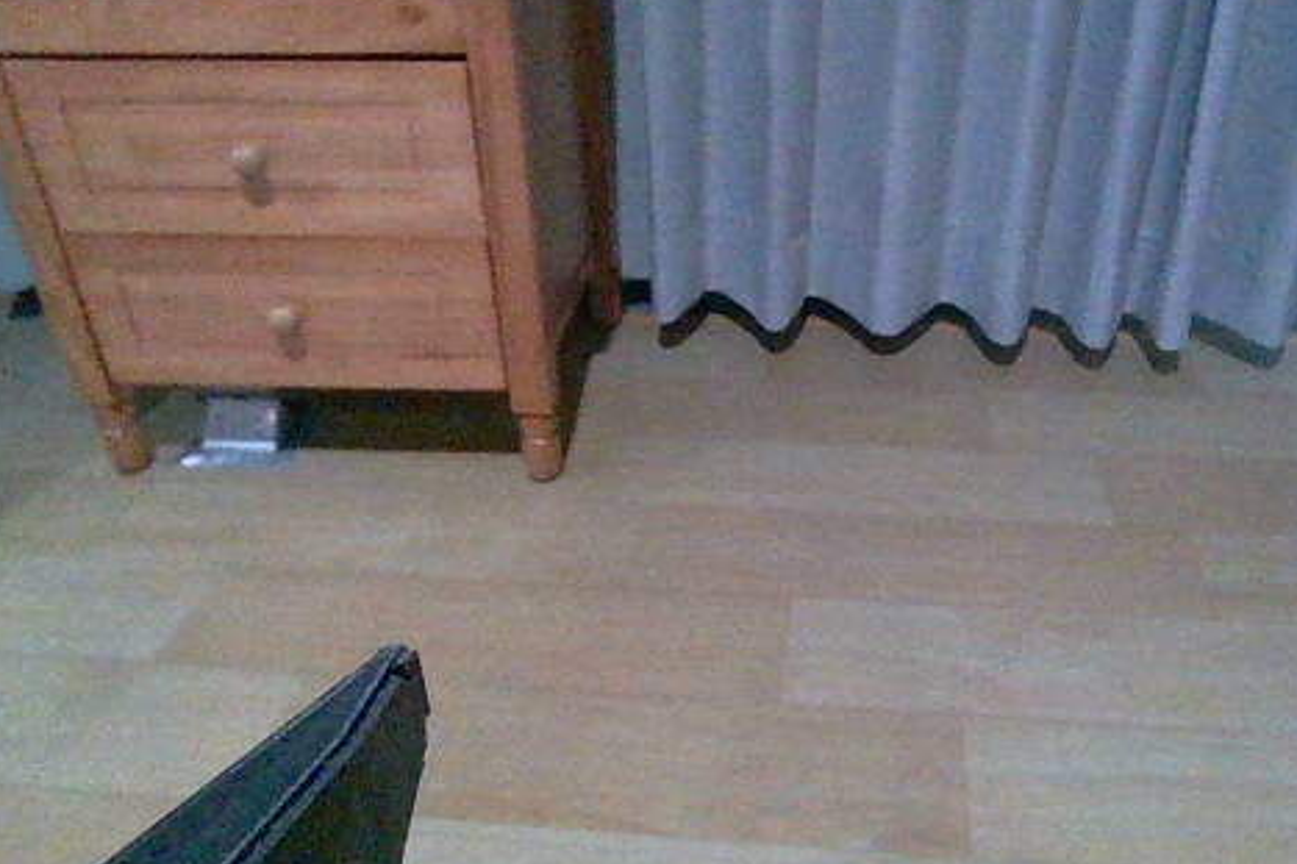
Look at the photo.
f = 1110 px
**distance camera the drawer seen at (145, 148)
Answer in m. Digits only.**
0.903

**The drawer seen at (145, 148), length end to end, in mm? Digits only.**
367

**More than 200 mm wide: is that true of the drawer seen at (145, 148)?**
No.

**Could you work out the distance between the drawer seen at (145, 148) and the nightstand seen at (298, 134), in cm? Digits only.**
13.2

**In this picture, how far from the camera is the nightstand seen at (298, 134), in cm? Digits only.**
89.2

